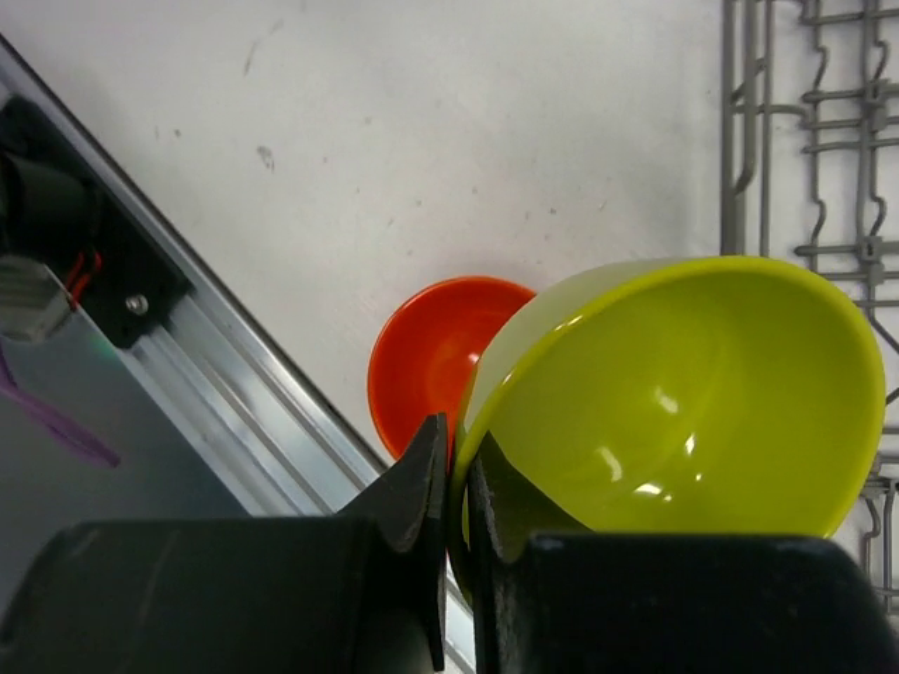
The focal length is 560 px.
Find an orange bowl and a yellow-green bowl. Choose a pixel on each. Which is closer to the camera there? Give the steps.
Orange bowl: at (431, 343), depth ≈ 31.9 cm
Yellow-green bowl: at (697, 396), depth ≈ 17.1 cm
Compare the depths: 17.1 < 31.9
Answer: yellow-green bowl
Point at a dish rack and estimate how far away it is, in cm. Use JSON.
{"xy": [832, 125], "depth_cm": 30.1}
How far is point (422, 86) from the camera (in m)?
0.35
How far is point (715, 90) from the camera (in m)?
0.32
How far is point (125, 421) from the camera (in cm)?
38.8
